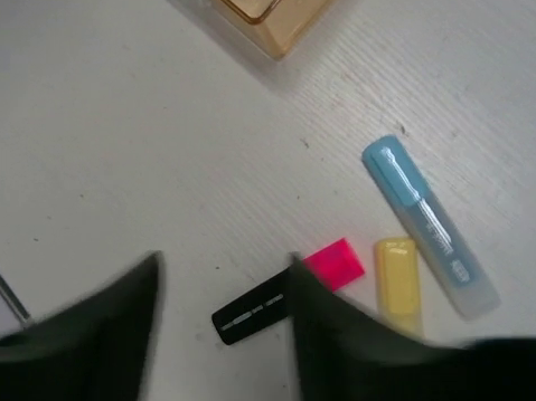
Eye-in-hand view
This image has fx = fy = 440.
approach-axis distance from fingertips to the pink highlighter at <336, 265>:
6.4 cm
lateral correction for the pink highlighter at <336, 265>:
right
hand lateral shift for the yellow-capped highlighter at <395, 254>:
9.7 cm right
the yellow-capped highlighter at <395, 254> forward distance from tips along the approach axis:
6.5 cm
